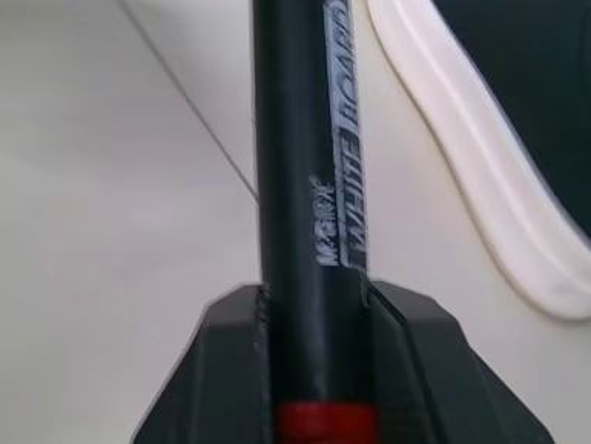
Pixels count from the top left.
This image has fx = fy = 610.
<question>Depth check: is the spot at (582, 168) in front of the spot at (249, 326) from the camera's point of view?</question>
<answer>no</answer>
<question>Is the spot at (481, 97) more in the foreground than the spot at (487, 412)?</question>
<answer>no</answer>
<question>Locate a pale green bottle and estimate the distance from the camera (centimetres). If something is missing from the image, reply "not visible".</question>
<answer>not visible</answer>
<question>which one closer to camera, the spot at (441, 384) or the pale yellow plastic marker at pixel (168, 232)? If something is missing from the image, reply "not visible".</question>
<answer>not visible</answer>
<question>Locate a marker with one point. If something is missing from the image, reply "not visible".</question>
<answer>(309, 208)</answer>
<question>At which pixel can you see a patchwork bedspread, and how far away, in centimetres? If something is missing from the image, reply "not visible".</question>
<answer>not visible</answer>
